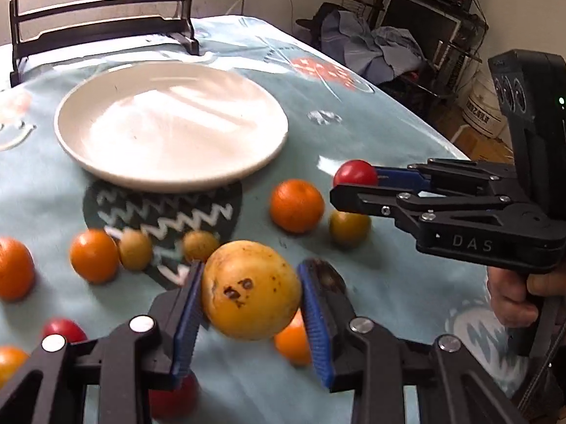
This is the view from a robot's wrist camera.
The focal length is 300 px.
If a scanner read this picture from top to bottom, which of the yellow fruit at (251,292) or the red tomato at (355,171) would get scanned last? the yellow fruit
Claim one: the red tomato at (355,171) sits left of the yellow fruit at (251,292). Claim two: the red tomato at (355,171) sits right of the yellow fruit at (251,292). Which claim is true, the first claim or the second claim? the second claim
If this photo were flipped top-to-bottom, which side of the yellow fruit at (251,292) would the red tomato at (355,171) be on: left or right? right
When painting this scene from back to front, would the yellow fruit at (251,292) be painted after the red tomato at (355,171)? yes
